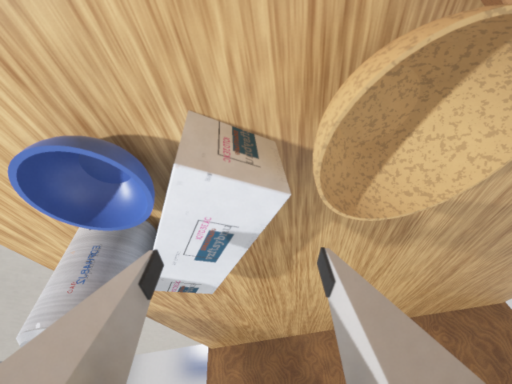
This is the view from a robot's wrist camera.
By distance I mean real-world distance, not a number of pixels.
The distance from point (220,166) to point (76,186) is 140 mm.
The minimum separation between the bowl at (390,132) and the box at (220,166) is 17 mm.
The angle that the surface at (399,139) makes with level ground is 45 deg.
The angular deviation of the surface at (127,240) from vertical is 0 deg.
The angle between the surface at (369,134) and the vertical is 90 deg.
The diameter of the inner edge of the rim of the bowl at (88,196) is 78 mm.
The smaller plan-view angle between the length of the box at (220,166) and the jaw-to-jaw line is 65 deg.
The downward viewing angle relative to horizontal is 44 deg.
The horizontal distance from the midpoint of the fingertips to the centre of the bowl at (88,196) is 106 mm.
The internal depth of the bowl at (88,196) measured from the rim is 34 mm.
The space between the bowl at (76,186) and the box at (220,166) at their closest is 8 mm.
